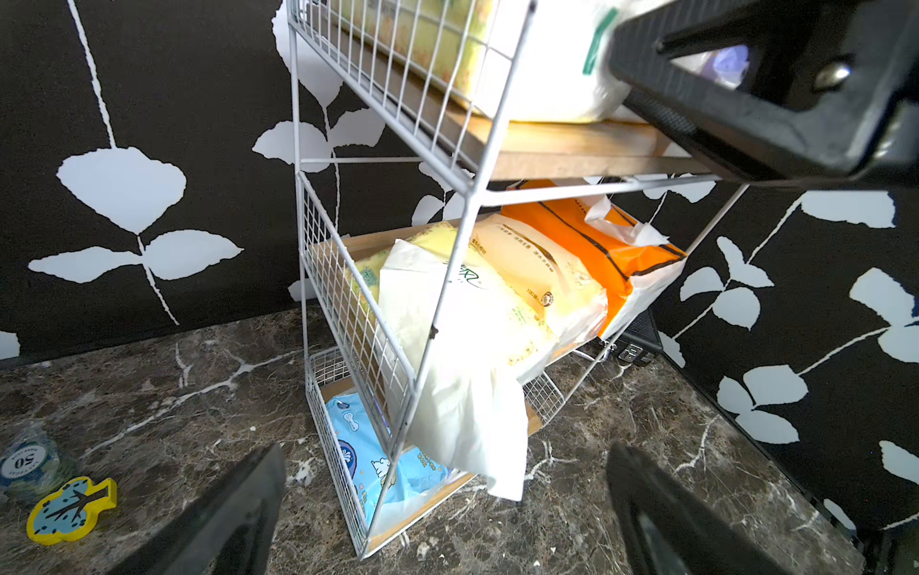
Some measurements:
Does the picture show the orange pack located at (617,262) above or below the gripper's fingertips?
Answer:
above
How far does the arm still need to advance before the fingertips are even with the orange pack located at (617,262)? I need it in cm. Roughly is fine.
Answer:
19 cm
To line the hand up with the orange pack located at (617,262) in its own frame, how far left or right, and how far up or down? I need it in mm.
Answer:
right: 140 mm, down: 23 mm
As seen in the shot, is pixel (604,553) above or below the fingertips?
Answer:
below
